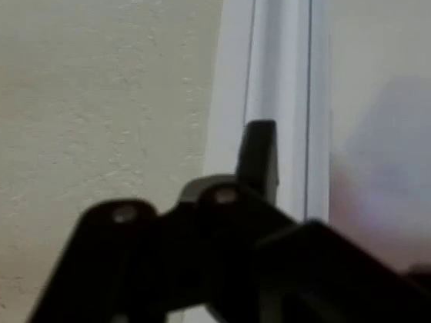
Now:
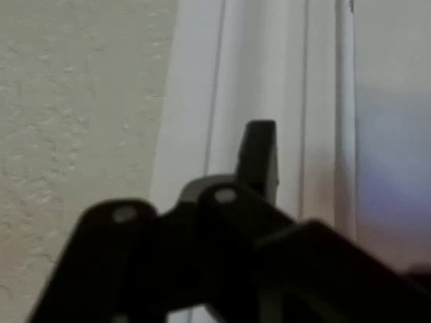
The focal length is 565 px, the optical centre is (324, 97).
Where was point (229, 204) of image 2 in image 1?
on the gripper
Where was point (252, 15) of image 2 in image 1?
[268, 96]
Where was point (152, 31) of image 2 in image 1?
[190, 104]
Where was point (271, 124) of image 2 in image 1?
on the gripper
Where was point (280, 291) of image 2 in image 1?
on the gripper
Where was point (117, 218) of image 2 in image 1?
on the gripper
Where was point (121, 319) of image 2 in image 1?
on the gripper
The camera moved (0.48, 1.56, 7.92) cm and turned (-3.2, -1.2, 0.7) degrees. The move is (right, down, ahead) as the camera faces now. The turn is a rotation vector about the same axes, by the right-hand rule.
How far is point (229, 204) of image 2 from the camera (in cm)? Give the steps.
Match in image 1: it moves with the camera, so can't triangulate
Estimated depth ≈ 11.2 cm
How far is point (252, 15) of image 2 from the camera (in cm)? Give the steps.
Match in image 1: (268, 96)
Lens distortion: small
With the camera's turn undone = (268, 96) rotated by (3.2, 1.2, -0.7) degrees = (280, 65)
Parallax in y = 65 - 15 = 50 px
Pixels from centre = 65 - 97 = -32 px
Depth = (focal length × move down - pixels from centre × move ahead) / parallax = (565 × 1.56 - (-32) × 7.92) / 50 = (881.4 - (-253.44)) / 50 = 1134.84 / 50 = 22.7 cm
